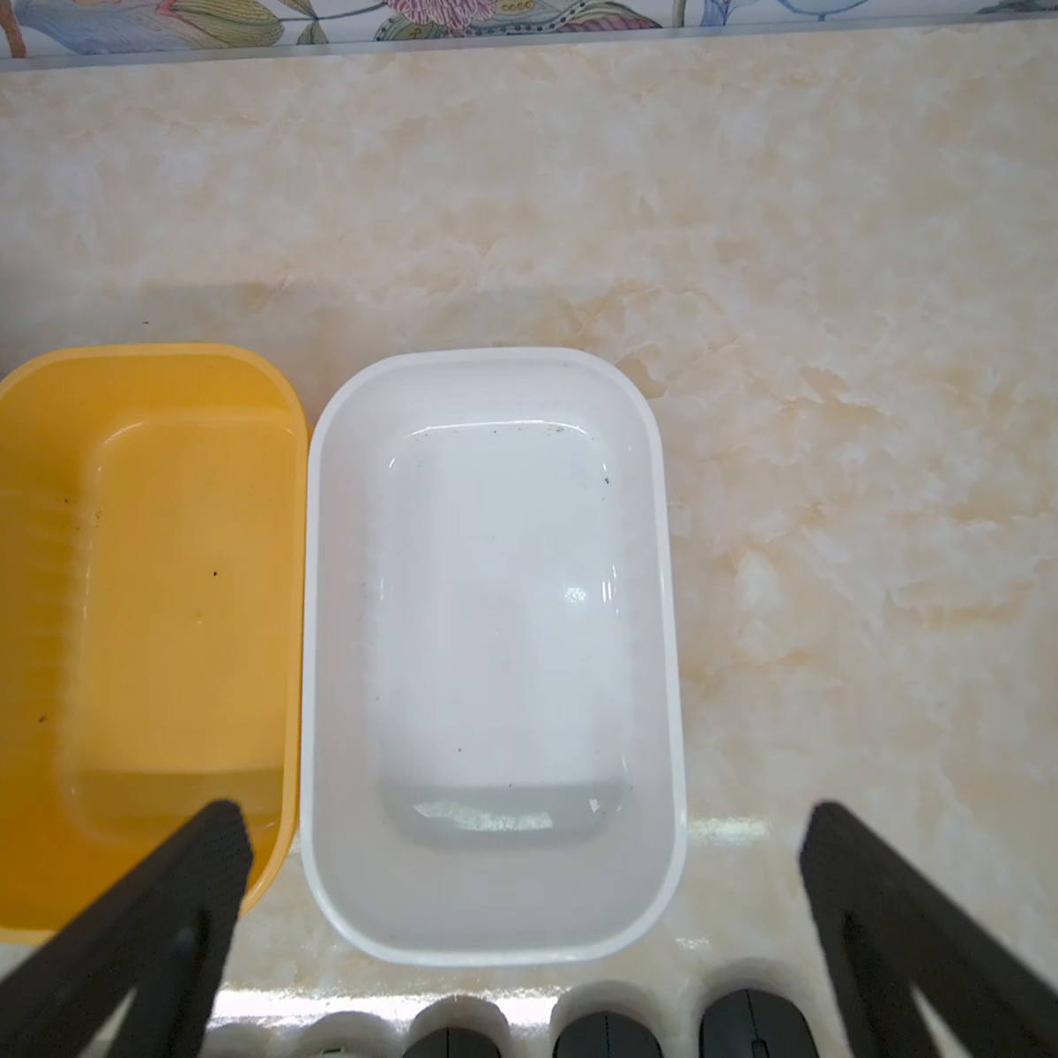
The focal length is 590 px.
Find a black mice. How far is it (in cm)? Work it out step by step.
Position in the image: (752, 1023)
Endpoints: (701, 1023), (807, 1023)
Size in the image = 807 − 701 = 106 px
Real size ≈ 4.9 cm
Depth = focal length × real size ÷ size in the image = 590 × 4.9 ÷ 106 = 27.3 cm
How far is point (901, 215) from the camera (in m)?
0.354
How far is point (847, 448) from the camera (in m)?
0.334
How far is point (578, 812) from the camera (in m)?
0.307
